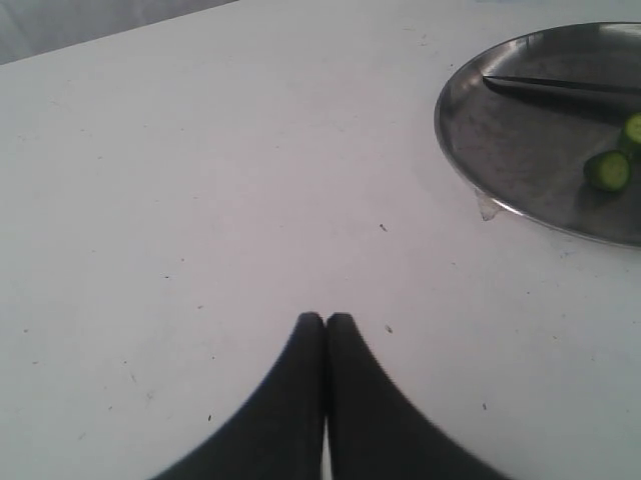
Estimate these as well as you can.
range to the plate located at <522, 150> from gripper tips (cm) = 25.6
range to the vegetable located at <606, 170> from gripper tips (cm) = 23.3
